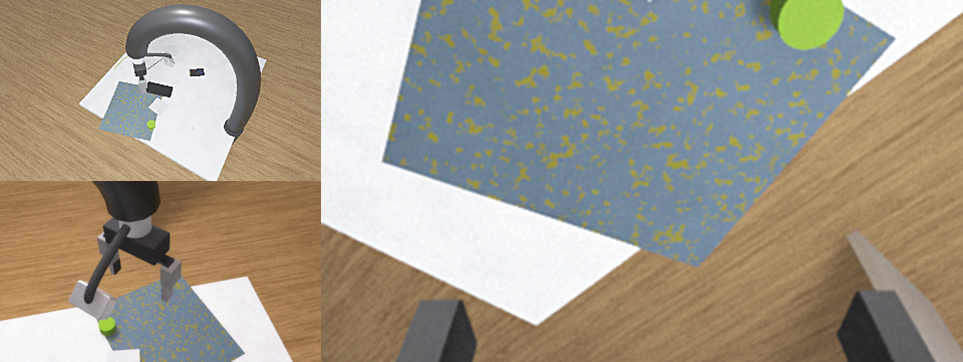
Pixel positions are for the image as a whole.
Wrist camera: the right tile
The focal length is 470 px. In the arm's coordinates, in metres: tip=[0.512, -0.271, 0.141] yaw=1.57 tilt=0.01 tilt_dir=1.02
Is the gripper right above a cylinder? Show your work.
Cylinder: pixel (806, 11)
Going straight down, the gripper lands at: (633, 20)
Offset right in the image ≈ 0.105 m
Offset up in the image ≈ 0.013 m
Image right, in the arm's axes = (cos(yaw), sin(yaw)) = (cos(1.57), sin(1.57)) = (0.001, 1.000)
Image up, in the arm's axes = (-sin(yaw), cos(yaw)) = (-1.000, 0.001)
Move = offset right × image right + offset up × image up = 0.105 × (0.001, 1.000) + 0.013 × (-1.000, 0.001) = (-0.013, 0.105) m
New position = tip + move = (0.512, -0.271) + (-0.013, 0.105) = (0.499, -0.166) m
Length of the move = √((-0.013)² + 0.105²) = 0.106 m
Lined up (within 0.02 m)? 0.106 ≥ 0.02, so no
